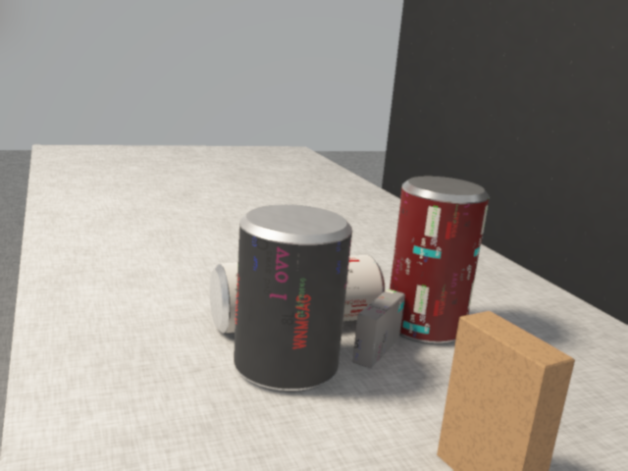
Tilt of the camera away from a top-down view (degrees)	72
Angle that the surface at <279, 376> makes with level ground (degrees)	90
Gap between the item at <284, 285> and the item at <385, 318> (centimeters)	1.2
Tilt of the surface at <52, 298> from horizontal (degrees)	0
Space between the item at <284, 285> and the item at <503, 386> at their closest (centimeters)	9.0
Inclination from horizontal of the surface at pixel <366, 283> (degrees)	59
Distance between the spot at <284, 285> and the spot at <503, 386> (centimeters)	14.2
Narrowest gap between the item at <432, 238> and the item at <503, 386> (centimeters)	12.2
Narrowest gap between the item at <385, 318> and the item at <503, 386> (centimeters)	9.5
